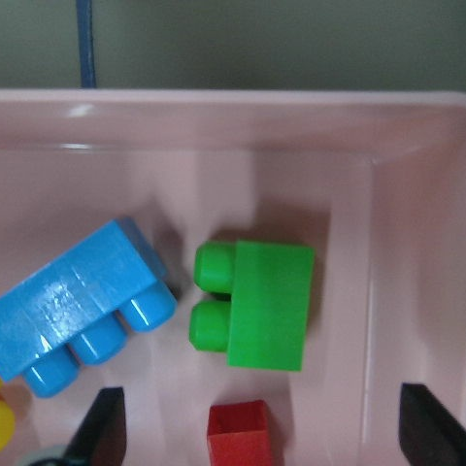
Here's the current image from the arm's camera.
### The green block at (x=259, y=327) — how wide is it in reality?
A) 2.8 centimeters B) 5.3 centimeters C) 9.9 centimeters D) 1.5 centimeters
B

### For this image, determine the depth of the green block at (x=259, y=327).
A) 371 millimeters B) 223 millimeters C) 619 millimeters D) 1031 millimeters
B

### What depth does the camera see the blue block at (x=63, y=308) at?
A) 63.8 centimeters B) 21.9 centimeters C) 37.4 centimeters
B

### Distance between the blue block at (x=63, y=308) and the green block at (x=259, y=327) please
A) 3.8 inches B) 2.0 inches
A

